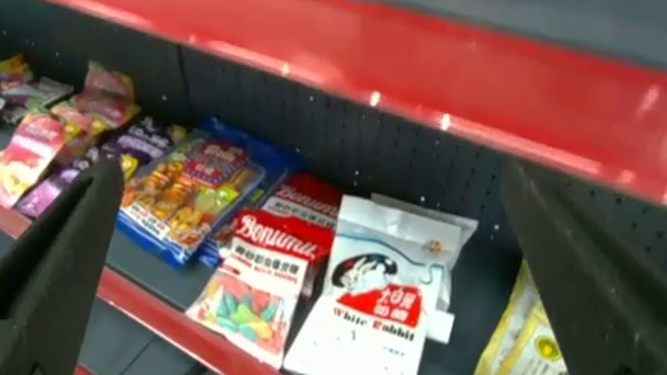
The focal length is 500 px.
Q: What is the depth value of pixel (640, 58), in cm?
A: 19 cm
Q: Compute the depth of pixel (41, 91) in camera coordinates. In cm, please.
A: 86 cm
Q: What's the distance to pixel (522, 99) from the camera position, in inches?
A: 8 in
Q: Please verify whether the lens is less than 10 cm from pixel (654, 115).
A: No
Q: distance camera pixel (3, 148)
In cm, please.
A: 72 cm
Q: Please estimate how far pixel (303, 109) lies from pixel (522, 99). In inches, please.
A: 20 in
